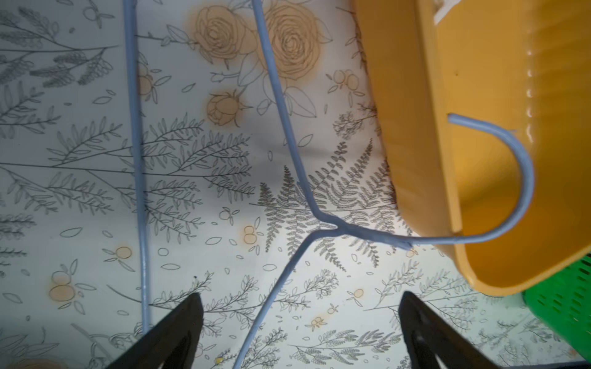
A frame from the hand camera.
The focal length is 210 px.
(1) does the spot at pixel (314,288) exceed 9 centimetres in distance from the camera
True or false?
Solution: True
